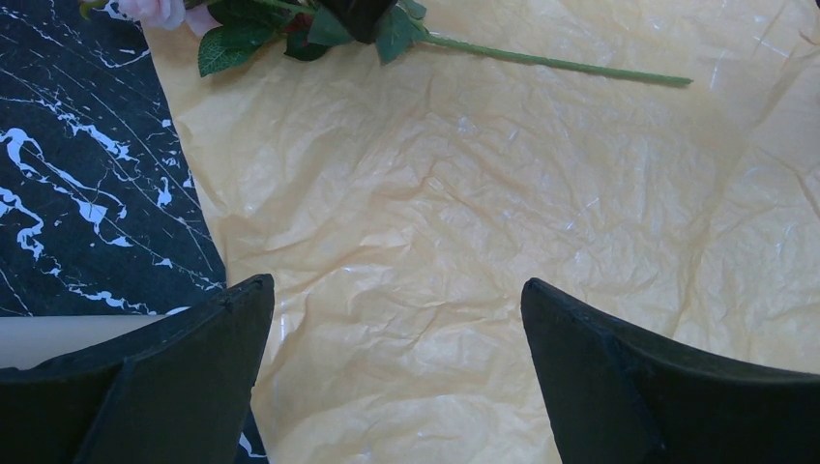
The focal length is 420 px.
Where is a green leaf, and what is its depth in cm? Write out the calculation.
Location: (329, 34)
Opposite edges: (317, 44), (339, 22)
Size in the image = √((339 - 317)² + (44 - 22)²) = 31 px
Actual size ≈ 2.3 cm
Depth = focal length × actual size / size in the image = 420 × 2.3 / 31 = 31.2 cm
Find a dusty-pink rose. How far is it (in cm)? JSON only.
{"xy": [200, 21], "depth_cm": 29.0}
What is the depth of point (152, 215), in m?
0.290
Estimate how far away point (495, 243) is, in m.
0.308
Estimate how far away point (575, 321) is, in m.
0.104
